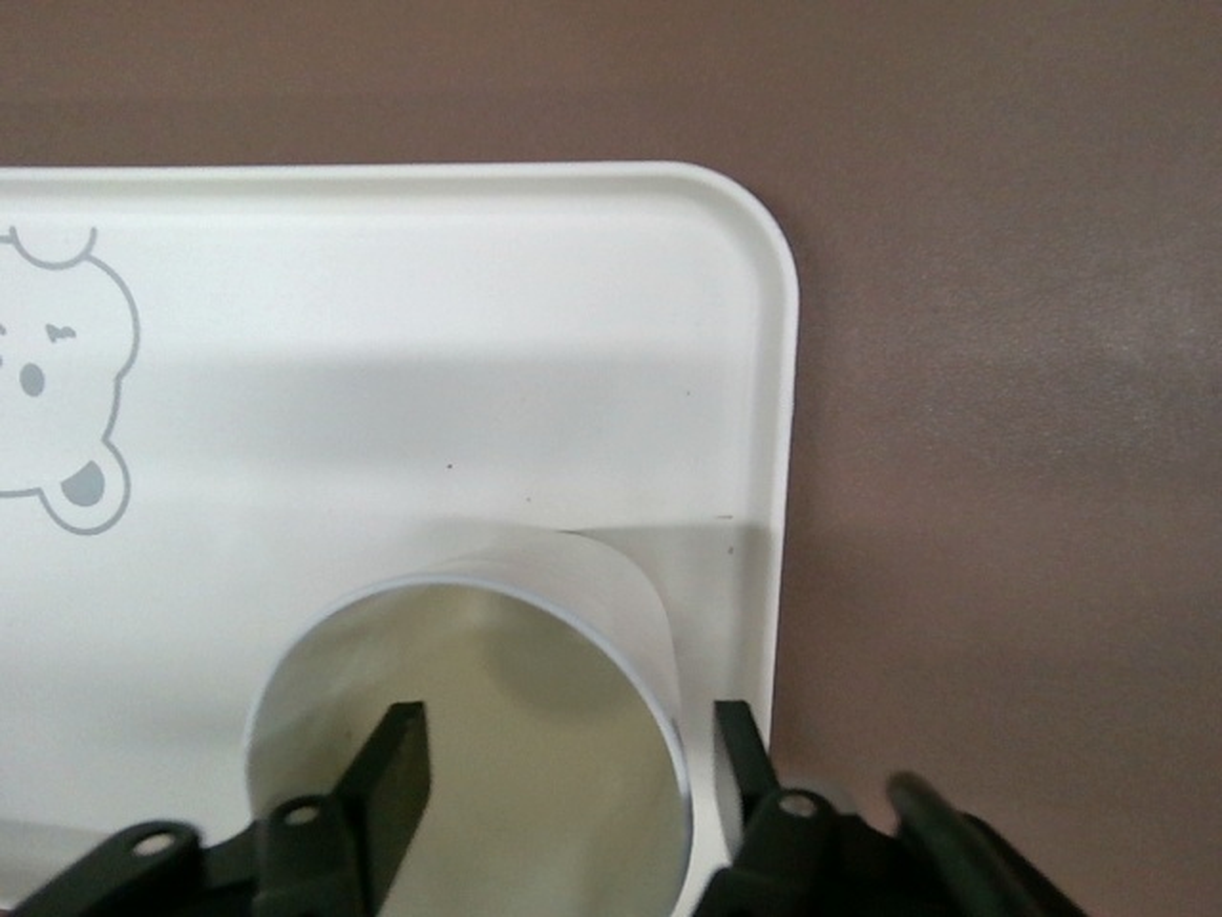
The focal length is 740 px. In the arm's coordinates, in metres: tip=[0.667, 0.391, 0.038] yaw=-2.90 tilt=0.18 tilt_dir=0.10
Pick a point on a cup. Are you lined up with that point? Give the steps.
Cup: at (531, 644)
Where the gripper would land: (594, 677)
Offset right in the picture ≈ -0.017 m
Offset up in the picture ≈ 0.008 m
Picture right, in the arm's axes = (cos(yaw), sin(yaw)) = (cos(-2.90), sin(-2.90)) = (-0.971, -0.239)
Picture up, in the arm's axes = (-sin(yaw), cos(yaw)) = (0.239, -0.971)
Move = offset right × picture right + offset up × picture up = -0.017 × (-0.971, -0.239) + 0.008 × (0.239, -0.971) = (0.018, -0.004) m
Goal = tip + move = (0.667, 0.391) + (0.018, -0.004) = (0.685, 0.387) m
Length of the move = √(0.018² + (-0.004)²) = 0.018 m
Lined up (within 0.02 m)? 0.018 < 0.02, so yes
